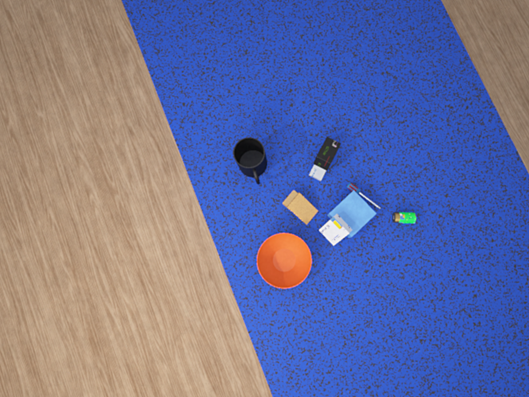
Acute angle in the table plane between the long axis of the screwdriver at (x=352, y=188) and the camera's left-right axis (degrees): 39
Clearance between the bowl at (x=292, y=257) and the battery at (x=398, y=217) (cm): 27.3
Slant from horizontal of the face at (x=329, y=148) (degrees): 13
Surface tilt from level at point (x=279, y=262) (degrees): 0
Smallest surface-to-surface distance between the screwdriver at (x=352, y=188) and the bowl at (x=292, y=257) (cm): 21.8
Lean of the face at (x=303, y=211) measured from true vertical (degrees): 64
